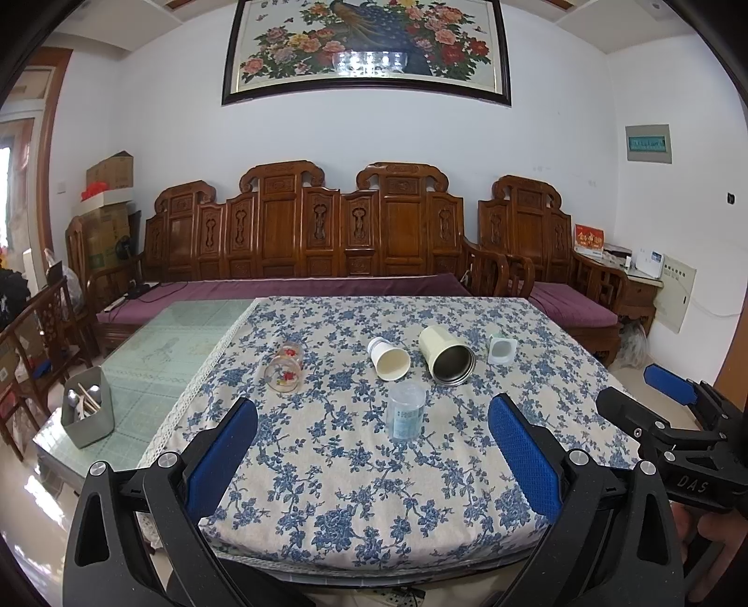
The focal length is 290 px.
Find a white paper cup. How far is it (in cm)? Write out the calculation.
Position in the image: (390, 359)
Edges: (377, 375), (395, 345)
Apparent size = sqrt((395 - 377)**2 + (375 - 345)**2) = 35 px
Physical size ~ 6.8 cm
Depth = focal length * physical size / apparent size = 290 * 6.8 / 35 = 56.3 cm
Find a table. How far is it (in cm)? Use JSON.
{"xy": [355, 490], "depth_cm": 33.1}
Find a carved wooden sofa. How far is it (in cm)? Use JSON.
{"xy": [327, 243], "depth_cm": 155.6}
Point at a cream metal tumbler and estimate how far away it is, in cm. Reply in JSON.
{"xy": [446, 356], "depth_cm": 54.9}
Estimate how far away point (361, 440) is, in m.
0.416
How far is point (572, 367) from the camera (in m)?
0.577
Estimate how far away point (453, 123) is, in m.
1.378
